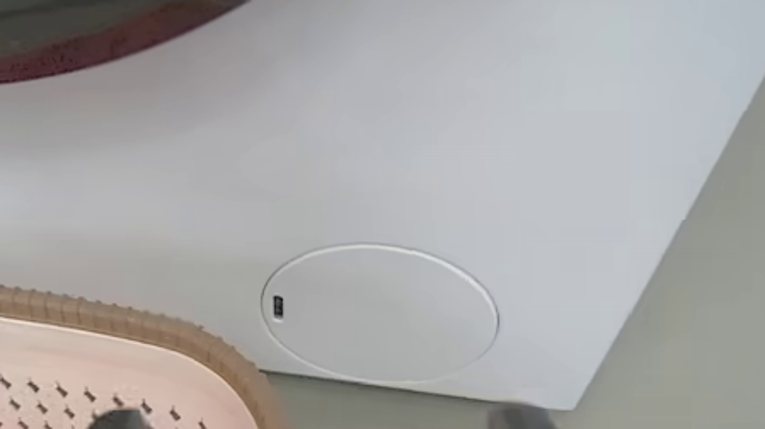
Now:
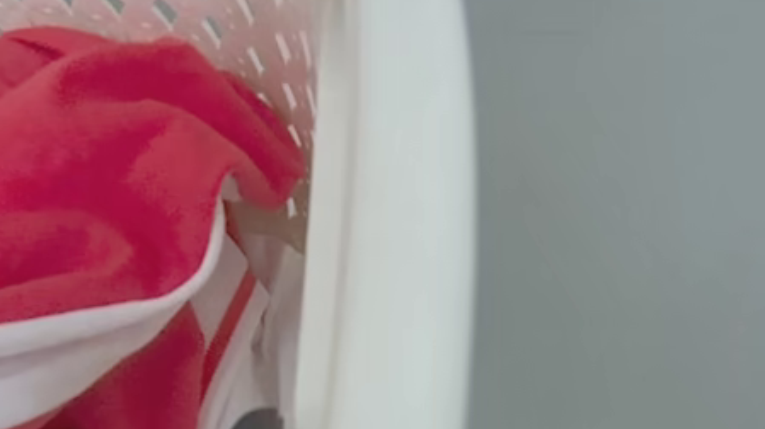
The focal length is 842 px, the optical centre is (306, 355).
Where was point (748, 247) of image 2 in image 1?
out of view
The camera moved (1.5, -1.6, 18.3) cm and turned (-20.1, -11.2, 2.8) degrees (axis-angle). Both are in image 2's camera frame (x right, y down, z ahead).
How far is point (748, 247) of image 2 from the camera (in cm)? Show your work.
In image 1: out of view, so can't triangulate
Depth ≈ 22.9 cm
